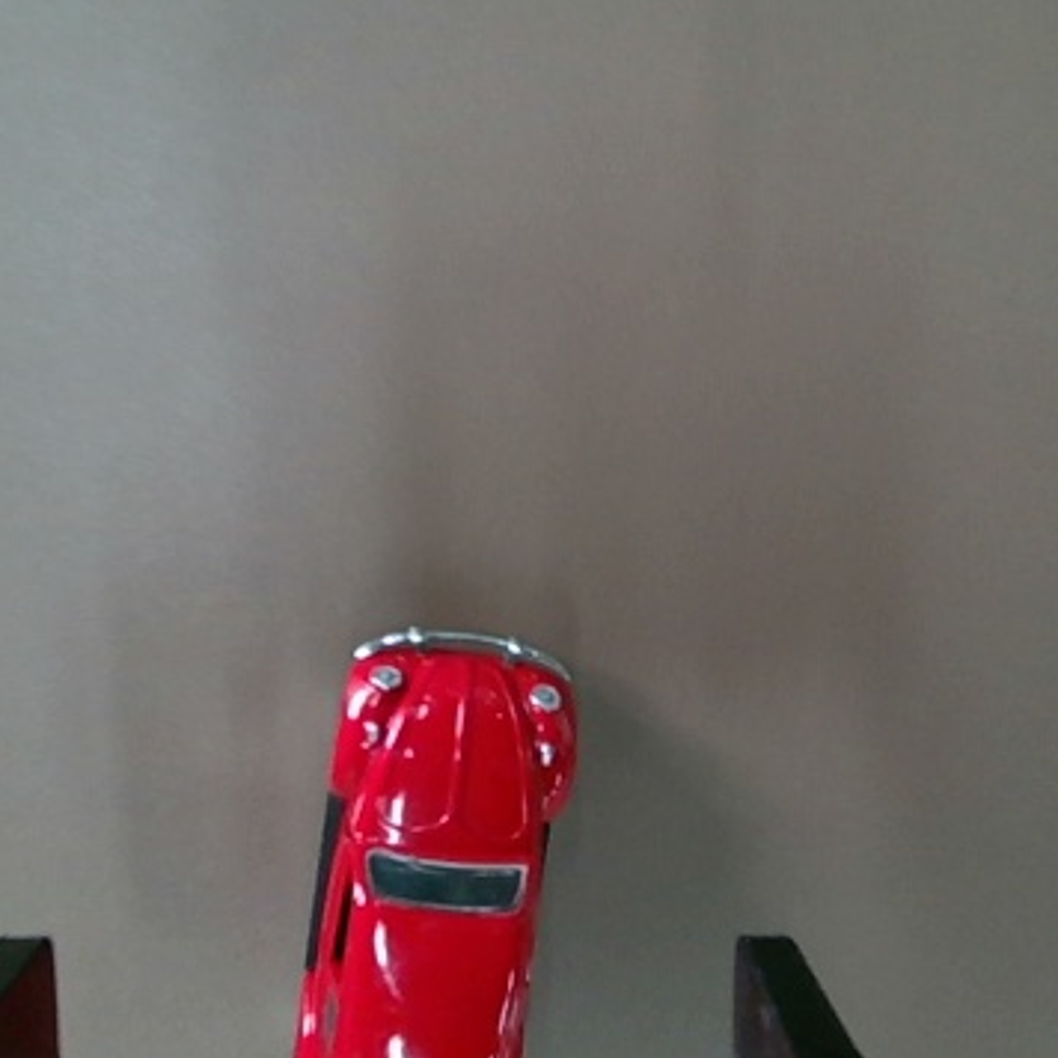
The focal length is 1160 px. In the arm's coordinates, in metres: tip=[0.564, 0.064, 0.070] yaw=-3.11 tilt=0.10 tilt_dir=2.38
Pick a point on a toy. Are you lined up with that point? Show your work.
Toy: at (435, 899)
Going straight down, the gripper lands at: (395, 853)
Gap right in the picture ≈ 0.007 m
Gap up in the picture ≈ -0.008 m
Picture right, in the arm's axes = (cos(yaw), sin(yaw)) = (cos(-3.11), sin(-3.11)) = (-1.000, -0.032)
Picture up, in the arm's axes = (-sin(yaw), cos(yaw)) = (0.032, -1.000)
Move = gap right × picture right + gap up × picture up = 0.007 × (-1.000, -0.032) + (-0.008) × (0.032, -1.000) = (-0.007, 0.008) m
New position = tip + move = (0.564, 0.064) + (-0.007, 0.008) = (0.557, 0.072) m
Distance to move = √((-0.007)² + 0.008²) = 0.011 m
Lined up (within 0.02 m)? 0.011 < 0.02, so yes
